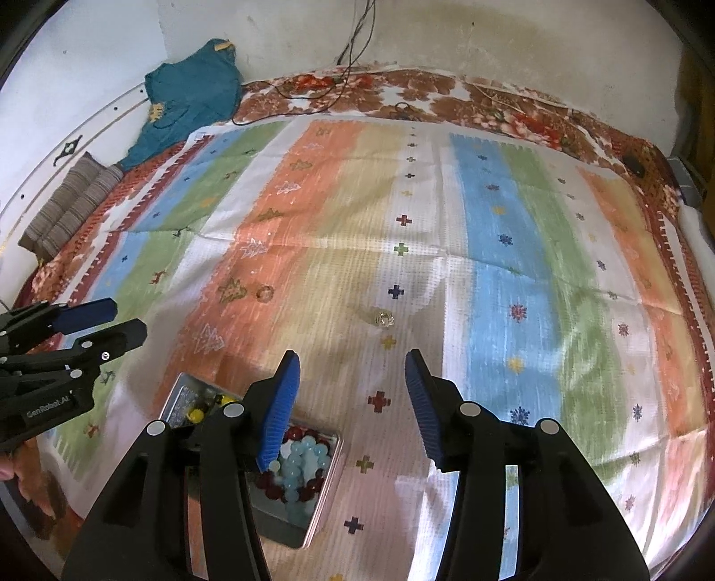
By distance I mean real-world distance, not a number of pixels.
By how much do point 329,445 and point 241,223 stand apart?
31.5 cm

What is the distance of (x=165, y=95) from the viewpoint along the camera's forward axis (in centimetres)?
62.8

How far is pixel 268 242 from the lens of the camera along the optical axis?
1.125ft

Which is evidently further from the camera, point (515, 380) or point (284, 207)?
point (284, 207)

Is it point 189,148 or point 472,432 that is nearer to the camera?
point 472,432

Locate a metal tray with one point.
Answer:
(333,465)

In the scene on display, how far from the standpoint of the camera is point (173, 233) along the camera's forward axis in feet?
1.204

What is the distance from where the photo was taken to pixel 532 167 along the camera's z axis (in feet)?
1.445

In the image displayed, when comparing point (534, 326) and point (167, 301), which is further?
point (167, 301)

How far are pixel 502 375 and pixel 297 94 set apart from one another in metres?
0.873

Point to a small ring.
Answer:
(265, 293)

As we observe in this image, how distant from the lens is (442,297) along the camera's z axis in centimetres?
27.8

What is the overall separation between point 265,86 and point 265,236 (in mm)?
745

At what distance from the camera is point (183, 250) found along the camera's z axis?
341mm

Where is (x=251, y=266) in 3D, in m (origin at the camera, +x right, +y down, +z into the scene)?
(-0.130, -0.033, 0.323)

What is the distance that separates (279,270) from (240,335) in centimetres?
9.2

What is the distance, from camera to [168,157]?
22.34 inches

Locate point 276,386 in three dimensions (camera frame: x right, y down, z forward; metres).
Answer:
(-0.029, 0.034, 0.091)

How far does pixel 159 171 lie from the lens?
52.6 cm
